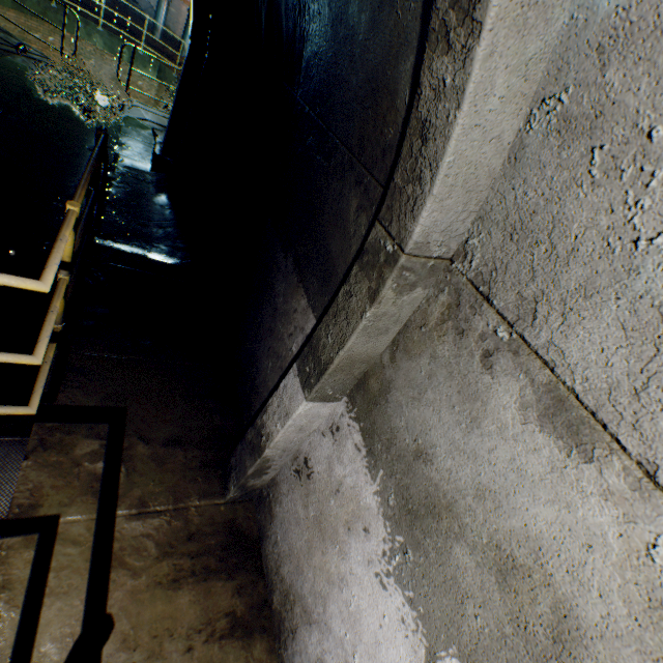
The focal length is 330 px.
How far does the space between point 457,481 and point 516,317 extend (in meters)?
0.62

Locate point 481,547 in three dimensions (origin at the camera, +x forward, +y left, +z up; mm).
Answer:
(1099, -496, -716)

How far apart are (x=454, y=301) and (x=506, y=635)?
107cm

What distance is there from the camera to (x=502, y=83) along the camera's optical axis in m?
0.88

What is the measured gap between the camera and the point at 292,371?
1911 millimetres

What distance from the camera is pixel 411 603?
129cm

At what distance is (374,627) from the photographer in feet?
4.67

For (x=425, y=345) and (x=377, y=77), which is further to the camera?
(x=377, y=77)

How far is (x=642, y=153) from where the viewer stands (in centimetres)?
72

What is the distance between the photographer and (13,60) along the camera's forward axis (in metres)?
7.21

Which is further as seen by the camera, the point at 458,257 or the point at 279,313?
the point at 279,313

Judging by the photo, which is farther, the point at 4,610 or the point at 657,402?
the point at 4,610

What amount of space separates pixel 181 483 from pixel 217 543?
18.4 inches

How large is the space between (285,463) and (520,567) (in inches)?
60.5

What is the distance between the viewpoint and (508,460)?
3.45ft

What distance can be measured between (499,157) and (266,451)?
1.85 metres

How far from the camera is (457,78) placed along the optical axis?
893 millimetres

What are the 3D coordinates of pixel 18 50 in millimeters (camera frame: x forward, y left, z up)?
(7305, 6905, 6198)

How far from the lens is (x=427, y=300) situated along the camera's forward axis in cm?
140

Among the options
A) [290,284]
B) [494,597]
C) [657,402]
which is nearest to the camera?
[657,402]

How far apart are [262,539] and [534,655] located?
1818 mm

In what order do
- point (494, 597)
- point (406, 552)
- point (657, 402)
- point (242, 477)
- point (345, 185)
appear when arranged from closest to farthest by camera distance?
point (657, 402) → point (494, 597) → point (406, 552) → point (345, 185) → point (242, 477)

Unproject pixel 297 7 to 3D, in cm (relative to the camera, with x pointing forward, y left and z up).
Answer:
(268, 27, 261)
